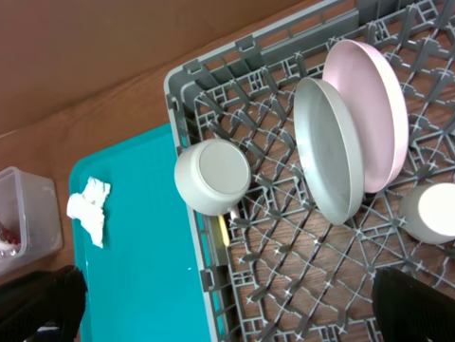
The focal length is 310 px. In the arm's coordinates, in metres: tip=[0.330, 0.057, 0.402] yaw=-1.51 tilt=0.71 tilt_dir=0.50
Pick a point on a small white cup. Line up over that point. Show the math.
Small white cup: pixel (441, 210)
Spot straight below the gripper: (319, 243)
Error right in the picture ~ 0.136 m
Error up in the picture ~ 0.040 m
Picture right, in the arm's axes = (cos(yaw), sin(yaw)) = (cos(-1.51), sin(-1.51)) = (0.061, -0.998)
Picture up, in the arm's axes = (-sin(yaw), cos(yaw)) = (0.998, 0.061)
Move = error right * picture right + error up * picture up = 0.136 * (0.061, -0.998) + 0.040 * (0.998, 0.061) = (0.048, -0.133) m
Goal = tip + move = (0.330, 0.057) + (0.048, -0.133) = (0.378, -0.076) m
Length of the move = sqrt(0.048**2 + (-0.133)**2) = 0.141 m
Lined up to begin with (within 0.02 m)? 0.141 >= 0.02, so no
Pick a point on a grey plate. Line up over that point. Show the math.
Grey plate: pixel (324, 128)
Spot straight below the gripper: (319, 243)
Error right in the picture ~ 0.020 m
Error up in the picture ~ 0.147 m
Picture right, in the arm's axes = (cos(yaw), sin(yaw)) = (cos(-1.51), sin(-1.51)) = (0.061, -0.998)
Picture up, in the arm's axes = (-sin(yaw), cos(yaw)) = (0.998, 0.061)
Move = error right * picture right + error up * picture up = 0.020 * (0.061, -0.998) + 0.147 * (0.998, 0.061) = (0.148, -0.011) m
Goal = tip + move = (0.330, 0.057) + (0.148, -0.011) = (0.478, 0.046) m
Length of the move = sqrt(0.148**2 + (-0.011)**2) = 0.148 m
Lined up to begin with (within 0.02 m)? 0.148 >= 0.02, so no
